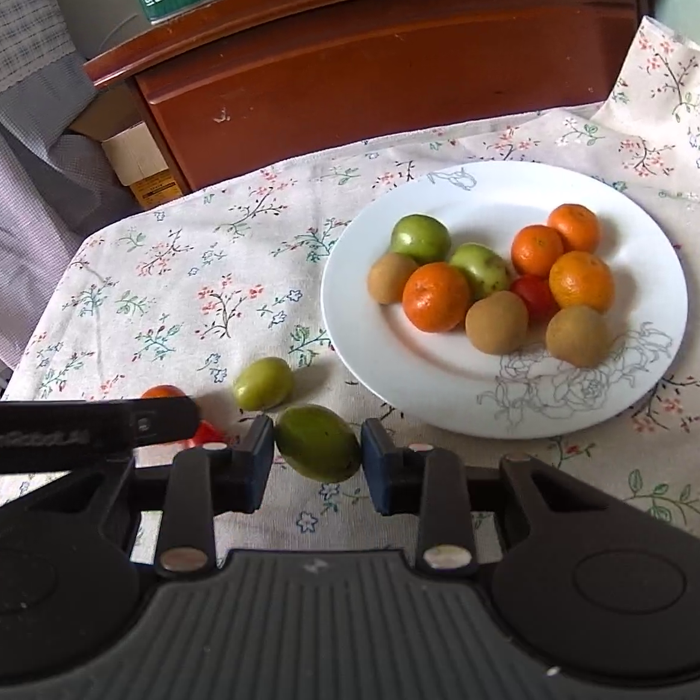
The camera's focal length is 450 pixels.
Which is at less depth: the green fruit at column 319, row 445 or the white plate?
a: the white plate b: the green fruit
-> b
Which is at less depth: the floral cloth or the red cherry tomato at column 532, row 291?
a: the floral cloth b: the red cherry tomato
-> b
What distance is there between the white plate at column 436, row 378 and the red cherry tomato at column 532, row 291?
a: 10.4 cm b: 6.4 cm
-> b
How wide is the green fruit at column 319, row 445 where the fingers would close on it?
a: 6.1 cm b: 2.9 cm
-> b
